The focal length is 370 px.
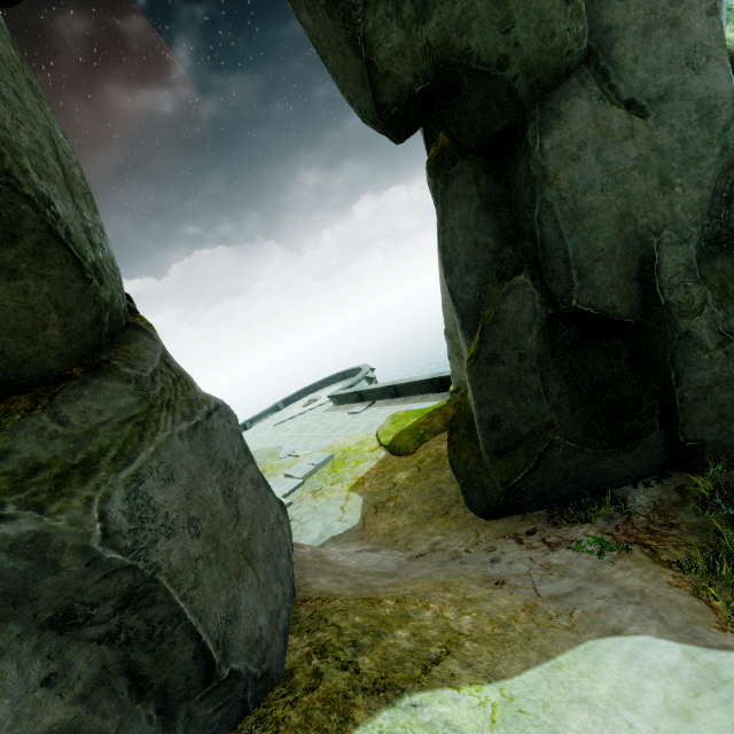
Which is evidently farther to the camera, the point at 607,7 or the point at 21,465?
the point at 607,7

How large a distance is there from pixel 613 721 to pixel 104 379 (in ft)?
14.4

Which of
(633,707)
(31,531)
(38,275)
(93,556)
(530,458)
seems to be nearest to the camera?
(31,531)

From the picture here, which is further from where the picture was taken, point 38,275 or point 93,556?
point 38,275

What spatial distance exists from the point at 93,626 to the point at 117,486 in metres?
0.69

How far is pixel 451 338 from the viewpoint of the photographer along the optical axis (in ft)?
44.5

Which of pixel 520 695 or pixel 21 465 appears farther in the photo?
pixel 520 695

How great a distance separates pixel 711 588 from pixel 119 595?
5.19 meters

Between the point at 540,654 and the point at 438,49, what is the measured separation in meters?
6.98

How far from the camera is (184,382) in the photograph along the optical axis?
3082mm

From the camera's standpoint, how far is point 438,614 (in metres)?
4.00

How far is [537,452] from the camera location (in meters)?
5.90

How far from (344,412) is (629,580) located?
20.1 m

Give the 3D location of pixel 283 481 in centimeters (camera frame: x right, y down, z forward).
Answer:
(-326, 448, 1440)

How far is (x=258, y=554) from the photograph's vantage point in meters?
3.16

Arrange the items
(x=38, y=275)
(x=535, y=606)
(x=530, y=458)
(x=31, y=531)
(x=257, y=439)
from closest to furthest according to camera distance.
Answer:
(x=31, y=531), (x=38, y=275), (x=535, y=606), (x=530, y=458), (x=257, y=439)

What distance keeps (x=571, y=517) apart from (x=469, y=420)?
2.74m

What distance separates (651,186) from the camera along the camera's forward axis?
490 centimetres

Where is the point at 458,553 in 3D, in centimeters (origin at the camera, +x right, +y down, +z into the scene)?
(151, 308, 606)

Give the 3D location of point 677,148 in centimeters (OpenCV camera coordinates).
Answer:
(412, -290, 487)

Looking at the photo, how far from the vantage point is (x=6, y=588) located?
1662 millimetres

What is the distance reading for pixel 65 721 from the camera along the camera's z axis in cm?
170

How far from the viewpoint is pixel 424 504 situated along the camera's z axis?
28.4 feet
